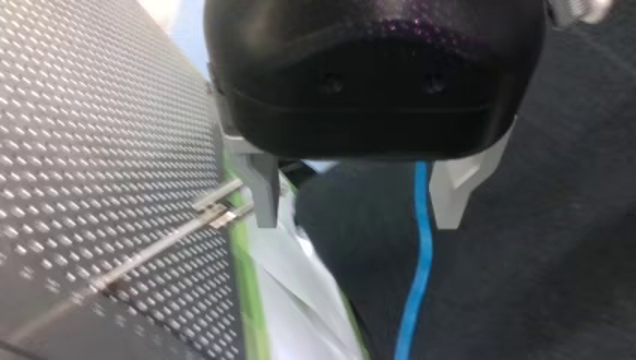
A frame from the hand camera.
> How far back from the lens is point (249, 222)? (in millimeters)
733 millimeters
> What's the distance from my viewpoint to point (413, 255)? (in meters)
0.996 meters
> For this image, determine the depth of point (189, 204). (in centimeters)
57.4 centimeters
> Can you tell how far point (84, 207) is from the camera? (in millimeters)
393 millimeters
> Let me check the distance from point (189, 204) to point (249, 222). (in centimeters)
17.0 centimeters
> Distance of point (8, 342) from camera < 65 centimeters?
Yes
